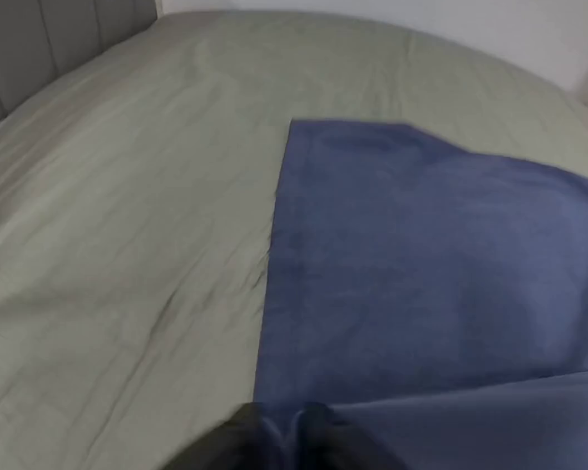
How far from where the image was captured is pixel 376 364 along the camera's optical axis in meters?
0.152

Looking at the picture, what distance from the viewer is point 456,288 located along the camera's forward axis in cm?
18.7

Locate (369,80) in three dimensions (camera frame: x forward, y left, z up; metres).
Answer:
(0.401, -0.105, 0.216)

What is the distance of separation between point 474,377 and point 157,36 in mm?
774

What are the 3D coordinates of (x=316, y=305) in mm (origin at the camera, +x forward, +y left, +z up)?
(172, -13, -39)

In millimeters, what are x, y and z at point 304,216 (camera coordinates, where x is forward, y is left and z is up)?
(215, -7, 12)

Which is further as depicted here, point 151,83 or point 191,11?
point 191,11

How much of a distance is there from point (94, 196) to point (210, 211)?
102 mm

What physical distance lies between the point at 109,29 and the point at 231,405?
0.796 meters

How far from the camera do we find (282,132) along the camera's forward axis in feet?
0.944

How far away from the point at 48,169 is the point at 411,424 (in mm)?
357

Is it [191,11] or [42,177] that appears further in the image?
[191,11]

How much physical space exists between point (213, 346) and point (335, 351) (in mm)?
64

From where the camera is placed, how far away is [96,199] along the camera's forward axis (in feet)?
0.714

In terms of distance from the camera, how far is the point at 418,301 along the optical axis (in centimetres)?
17.9

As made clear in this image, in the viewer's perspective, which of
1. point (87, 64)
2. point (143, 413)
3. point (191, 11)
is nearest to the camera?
point (143, 413)

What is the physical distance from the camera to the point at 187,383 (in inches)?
5.38

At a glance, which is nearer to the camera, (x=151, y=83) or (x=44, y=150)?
(x=44, y=150)

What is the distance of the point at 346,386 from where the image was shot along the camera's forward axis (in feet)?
0.473

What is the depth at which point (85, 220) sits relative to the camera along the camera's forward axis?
0.665ft

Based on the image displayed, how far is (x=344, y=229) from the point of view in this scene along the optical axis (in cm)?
21.0

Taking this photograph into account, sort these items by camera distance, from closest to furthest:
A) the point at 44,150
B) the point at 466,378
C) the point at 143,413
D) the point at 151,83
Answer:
the point at 143,413 → the point at 466,378 → the point at 44,150 → the point at 151,83

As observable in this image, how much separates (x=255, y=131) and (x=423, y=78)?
325 millimetres
